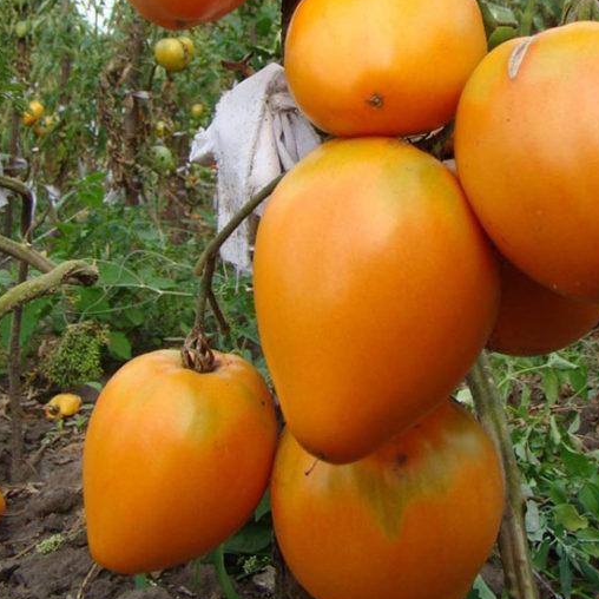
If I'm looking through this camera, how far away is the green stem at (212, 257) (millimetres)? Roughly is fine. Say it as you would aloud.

Five hundred thirty-seven millimetres.

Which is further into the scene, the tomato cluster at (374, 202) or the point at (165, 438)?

The point at (165, 438).

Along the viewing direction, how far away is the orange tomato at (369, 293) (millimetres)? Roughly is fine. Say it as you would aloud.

Four hundred twenty-four millimetres.

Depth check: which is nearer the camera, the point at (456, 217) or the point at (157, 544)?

The point at (456, 217).

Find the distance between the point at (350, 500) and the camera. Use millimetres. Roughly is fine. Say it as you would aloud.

Four hundred eighty-two millimetres.

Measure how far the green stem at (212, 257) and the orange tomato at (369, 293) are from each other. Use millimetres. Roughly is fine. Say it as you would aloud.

One hundred twenty-seven millimetres.

